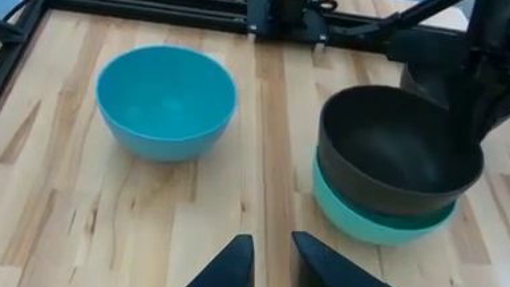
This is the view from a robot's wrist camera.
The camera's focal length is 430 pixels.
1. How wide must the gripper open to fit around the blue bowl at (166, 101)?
Edge to edge, the blue bowl at (166, 101) spans 14.6cm.
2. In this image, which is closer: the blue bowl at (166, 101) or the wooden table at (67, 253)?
Checking the blue bowl at (166, 101) against the wooden table at (67, 253), the one with less depth is the wooden table.
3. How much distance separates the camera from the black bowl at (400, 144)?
The range from the camera to the black bowl at (400, 144) is 45.9cm.
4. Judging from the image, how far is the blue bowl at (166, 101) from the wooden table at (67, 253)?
Between the blue bowl at (166, 101) and the wooden table at (67, 253), the distance is 21.7cm.
